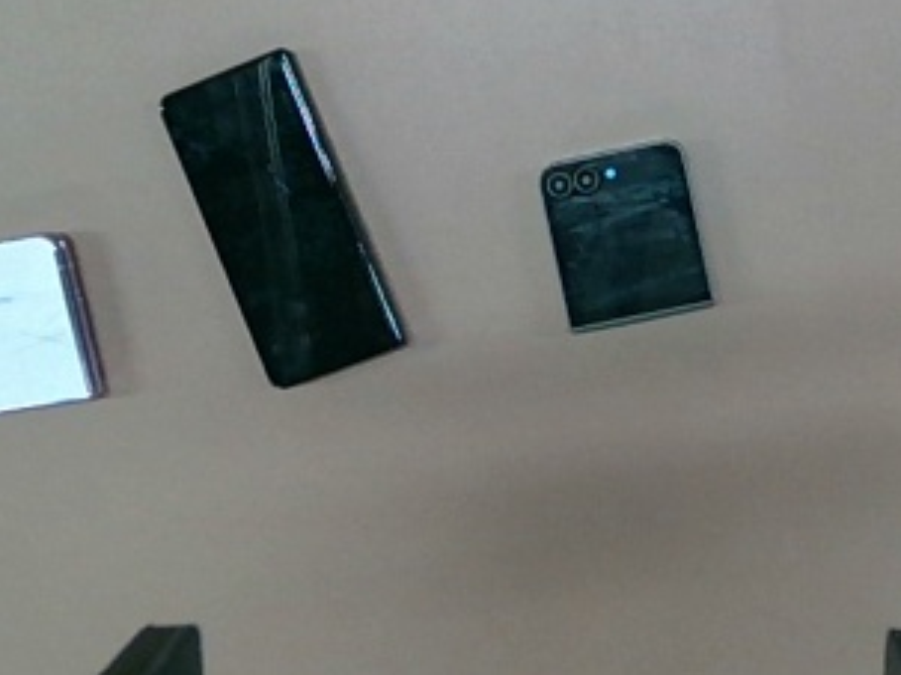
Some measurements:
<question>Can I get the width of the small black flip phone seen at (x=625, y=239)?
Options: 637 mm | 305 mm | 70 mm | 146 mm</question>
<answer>70 mm</answer>
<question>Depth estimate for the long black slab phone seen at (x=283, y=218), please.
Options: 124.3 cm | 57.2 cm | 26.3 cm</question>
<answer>57.2 cm</answer>
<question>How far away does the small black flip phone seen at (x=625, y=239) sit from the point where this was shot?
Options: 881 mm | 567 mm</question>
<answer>567 mm</answer>
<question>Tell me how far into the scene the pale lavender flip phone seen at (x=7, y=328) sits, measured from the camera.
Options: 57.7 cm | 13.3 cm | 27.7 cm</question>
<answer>57.7 cm</answer>
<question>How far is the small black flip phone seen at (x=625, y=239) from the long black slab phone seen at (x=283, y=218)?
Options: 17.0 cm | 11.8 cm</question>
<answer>17.0 cm</answer>
